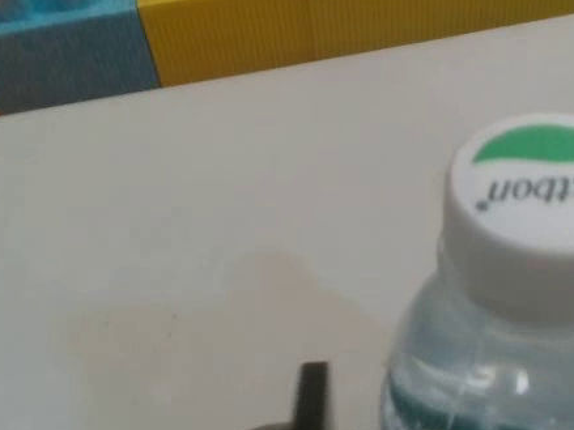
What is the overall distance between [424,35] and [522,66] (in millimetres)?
344

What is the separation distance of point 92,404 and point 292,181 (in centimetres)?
14.8

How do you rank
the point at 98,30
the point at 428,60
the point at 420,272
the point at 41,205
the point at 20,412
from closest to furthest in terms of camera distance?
the point at 20,412 → the point at 420,272 → the point at 41,205 → the point at 428,60 → the point at 98,30

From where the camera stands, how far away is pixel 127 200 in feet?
1.331

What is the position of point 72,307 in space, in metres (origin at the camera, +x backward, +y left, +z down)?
(-0.361, 0.095, 0.042)

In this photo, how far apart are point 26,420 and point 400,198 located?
194mm

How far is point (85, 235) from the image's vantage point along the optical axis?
391 mm

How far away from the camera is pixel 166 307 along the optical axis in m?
0.355

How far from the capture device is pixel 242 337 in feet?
1.109

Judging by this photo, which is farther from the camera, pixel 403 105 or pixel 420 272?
pixel 403 105

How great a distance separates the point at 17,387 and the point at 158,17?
46.4 centimetres

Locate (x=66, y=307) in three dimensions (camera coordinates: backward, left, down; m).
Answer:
(-0.361, 0.098, 0.042)

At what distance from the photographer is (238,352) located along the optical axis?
333mm

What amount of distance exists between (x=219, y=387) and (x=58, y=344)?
0.076 m

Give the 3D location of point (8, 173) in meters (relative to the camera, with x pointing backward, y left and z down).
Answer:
(-0.430, 0.145, -0.022)

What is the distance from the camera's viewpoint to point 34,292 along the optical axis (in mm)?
369

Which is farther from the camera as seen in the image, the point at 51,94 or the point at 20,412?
the point at 51,94

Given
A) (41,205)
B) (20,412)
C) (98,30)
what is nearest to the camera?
(20,412)

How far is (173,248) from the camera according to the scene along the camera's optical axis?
37.9 cm

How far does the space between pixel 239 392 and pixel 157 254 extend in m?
0.090

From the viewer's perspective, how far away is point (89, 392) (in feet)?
1.076

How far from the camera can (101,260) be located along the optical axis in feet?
1.242

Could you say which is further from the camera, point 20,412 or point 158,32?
point 158,32
